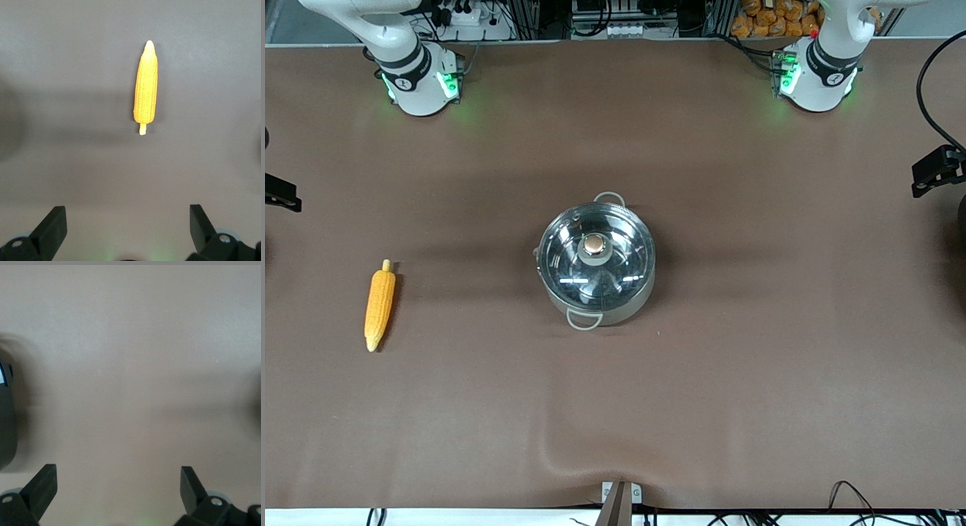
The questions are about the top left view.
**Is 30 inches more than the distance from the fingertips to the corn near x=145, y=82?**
yep

